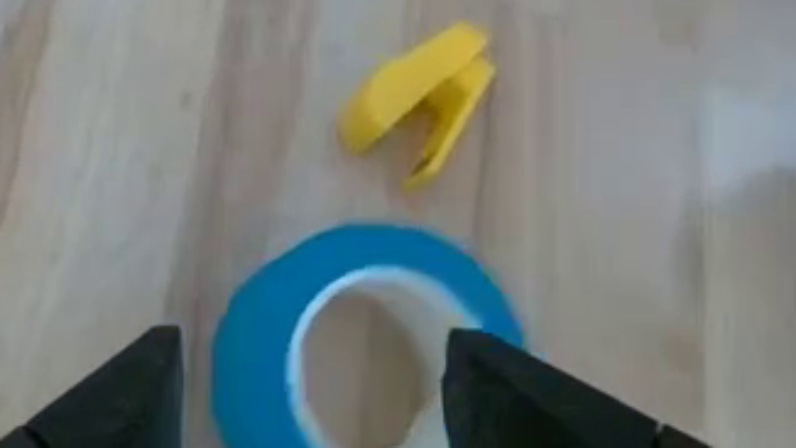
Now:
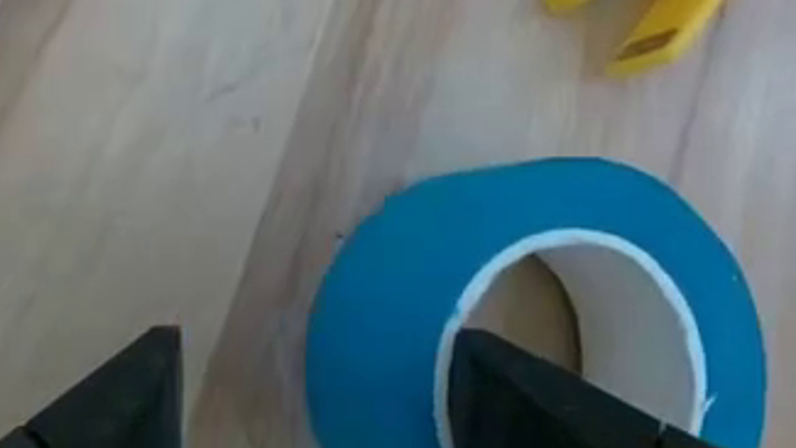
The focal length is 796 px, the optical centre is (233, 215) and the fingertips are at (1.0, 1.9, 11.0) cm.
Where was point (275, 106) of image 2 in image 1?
[158, 253]
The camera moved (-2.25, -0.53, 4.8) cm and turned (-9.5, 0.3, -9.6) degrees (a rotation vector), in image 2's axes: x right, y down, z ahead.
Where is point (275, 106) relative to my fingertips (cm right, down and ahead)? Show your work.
Same point in image 1: (158, 253)
Lens distortion: small
Without the rotation = (158, 253) rotated by (9.5, -0.3, 9.6) degrees = (159, 108)
Parallax in x = 159 - 275 = -116 px
Pixels from centre = 159 - 233 = -74 px
Depth = (focal length * move right - pixels from centre * move ahead) / parallax = (796 * (-2.25) - (-74) * 4.8) / (-116) = (-1791 - (-355.2)) / (-116) = -1435.8 / (-116) = 12.4 cm
Right of the camera = (x - centre x) * depth / focal length = (275 - 233) * 12.4 / 796 = 0.7 cm
Down from the camera = (y - centre y) * depth / focal length = (106 - 215) * 12.4 / 796 = -1.7 cm
From the fingertips = (right, down, depth) - fingertips = (0.7, -1.7, 12.4) - (1.0, 1.9, 11.0) = (-0.3, -3.6, 1.4) cm
Would the fingertips close on that exact spot? no
